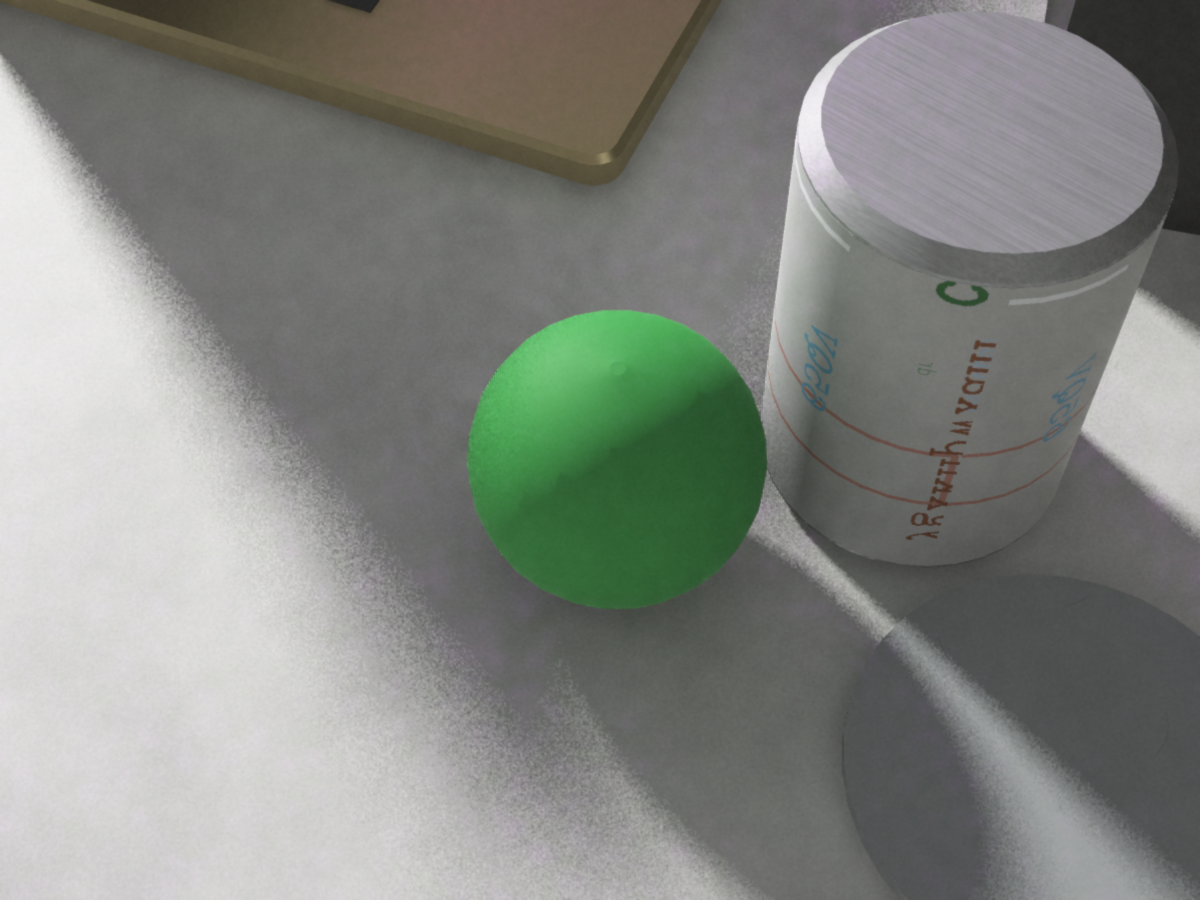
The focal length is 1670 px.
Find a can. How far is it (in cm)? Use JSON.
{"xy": [955, 279], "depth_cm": 30.9}
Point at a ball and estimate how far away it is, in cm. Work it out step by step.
Location: (617, 459)
Endpoints: (467, 459), (766, 459)
Apparent size = 766 − 467 = 299 px
Physical size ≈ 6.5 cm
Depth = focal length × physical size / apparent size = 1670 × 6.5 / 299 = 36.3 cm
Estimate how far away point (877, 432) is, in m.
0.35
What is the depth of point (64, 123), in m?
0.48
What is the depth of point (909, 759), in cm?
36.4
